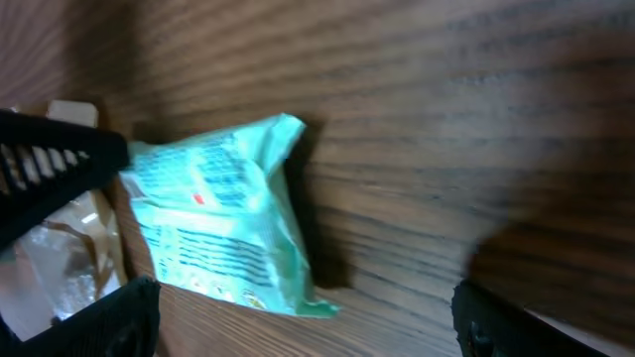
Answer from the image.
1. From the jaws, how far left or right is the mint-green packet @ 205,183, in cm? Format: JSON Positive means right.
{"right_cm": -4.0}
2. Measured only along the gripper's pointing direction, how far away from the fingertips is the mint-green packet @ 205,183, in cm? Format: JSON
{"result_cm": 3.4}
